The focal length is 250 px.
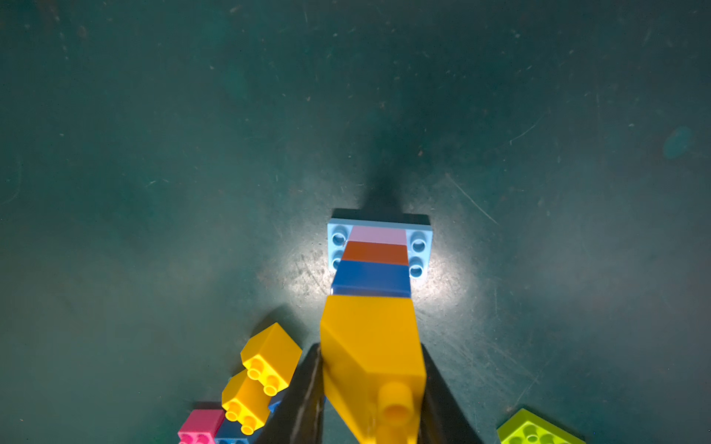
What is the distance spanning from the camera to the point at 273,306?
18.8 centimetres

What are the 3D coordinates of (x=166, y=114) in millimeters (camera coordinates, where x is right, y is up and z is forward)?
(-115, 59, 150)

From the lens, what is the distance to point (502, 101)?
130 millimetres

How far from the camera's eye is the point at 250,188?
159 millimetres

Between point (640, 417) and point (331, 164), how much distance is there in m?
0.286

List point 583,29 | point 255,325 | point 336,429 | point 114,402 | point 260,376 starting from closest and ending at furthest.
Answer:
1. point 583,29
2. point 260,376
3. point 255,325
4. point 336,429
5. point 114,402

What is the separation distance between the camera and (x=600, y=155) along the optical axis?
0.437 ft

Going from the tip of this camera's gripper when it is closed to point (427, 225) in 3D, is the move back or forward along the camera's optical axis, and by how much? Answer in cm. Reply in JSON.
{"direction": "forward", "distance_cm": 6.0}

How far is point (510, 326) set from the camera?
6.79 inches

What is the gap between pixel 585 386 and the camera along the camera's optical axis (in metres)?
0.182

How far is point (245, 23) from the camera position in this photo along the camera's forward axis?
0.428ft

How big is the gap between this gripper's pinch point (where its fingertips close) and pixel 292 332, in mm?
116

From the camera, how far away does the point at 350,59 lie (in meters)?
0.131

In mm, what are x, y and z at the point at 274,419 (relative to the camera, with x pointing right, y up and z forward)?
(-22, -50, 66)

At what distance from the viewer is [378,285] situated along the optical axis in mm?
98

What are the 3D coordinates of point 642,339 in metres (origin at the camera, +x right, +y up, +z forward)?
(0.189, -0.075, 0.165)

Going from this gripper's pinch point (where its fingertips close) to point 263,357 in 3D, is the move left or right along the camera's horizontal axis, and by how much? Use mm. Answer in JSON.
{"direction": "left", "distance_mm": 66}

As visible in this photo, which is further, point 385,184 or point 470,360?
point 470,360

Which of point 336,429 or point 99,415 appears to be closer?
point 336,429

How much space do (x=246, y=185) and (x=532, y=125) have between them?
6.60 inches

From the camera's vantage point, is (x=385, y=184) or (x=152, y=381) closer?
(x=385, y=184)

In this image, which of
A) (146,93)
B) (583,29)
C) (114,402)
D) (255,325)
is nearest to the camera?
(583,29)

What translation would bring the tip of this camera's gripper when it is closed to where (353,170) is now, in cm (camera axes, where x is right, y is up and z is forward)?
(-0.3, 7.8, 5.4)

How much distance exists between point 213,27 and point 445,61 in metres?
0.124

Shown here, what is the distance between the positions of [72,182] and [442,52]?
0.250m

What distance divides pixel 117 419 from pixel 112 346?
97 mm

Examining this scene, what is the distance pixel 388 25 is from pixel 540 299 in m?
0.179
